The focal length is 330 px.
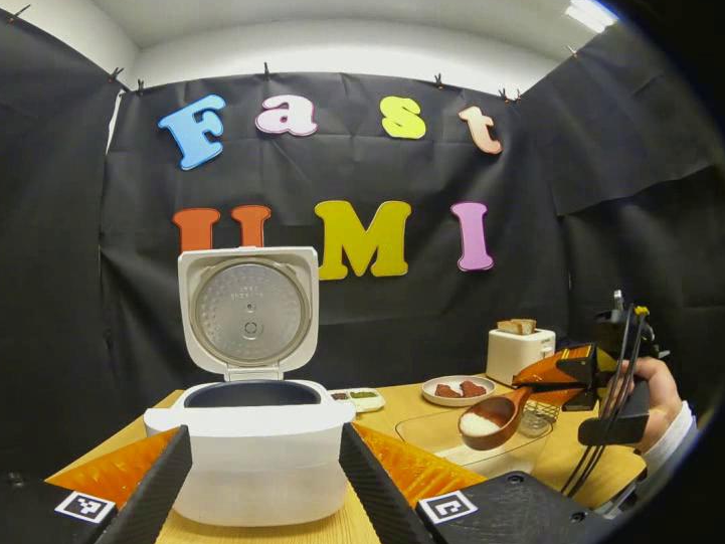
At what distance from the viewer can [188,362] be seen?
83.2 cm

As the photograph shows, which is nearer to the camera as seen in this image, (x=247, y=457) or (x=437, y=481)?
(x=437, y=481)

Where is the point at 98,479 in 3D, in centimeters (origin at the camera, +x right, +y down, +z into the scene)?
(-8.3, 8.2, 5.8)

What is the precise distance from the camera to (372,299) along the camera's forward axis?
1.02 metres

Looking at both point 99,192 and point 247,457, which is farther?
point 99,192

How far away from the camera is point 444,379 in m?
0.83

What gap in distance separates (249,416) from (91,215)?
0.92 m

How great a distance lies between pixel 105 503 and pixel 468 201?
4.014 ft

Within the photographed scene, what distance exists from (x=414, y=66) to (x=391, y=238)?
0.98m

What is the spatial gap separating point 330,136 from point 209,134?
0.42m

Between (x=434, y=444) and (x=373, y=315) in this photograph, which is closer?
(x=434, y=444)

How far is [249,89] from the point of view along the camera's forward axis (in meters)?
0.97

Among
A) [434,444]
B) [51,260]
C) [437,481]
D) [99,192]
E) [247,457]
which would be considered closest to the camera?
[437,481]

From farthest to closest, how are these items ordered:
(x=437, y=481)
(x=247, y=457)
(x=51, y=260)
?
(x=51, y=260), (x=247, y=457), (x=437, y=481)

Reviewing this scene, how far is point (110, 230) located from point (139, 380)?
1.865 ft

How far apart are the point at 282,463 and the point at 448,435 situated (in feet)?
1.26

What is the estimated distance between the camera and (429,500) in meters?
0.07

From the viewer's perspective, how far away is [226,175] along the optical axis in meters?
0.92

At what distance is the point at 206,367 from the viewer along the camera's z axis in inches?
19.25

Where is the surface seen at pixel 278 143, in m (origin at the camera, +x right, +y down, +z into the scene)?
(-0.259, -0.498, 0.980)

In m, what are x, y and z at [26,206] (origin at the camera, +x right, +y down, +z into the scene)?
(-0.814, -0.215, 0.454)

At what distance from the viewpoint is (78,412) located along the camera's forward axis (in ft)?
1.84

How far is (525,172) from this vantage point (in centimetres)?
115.1
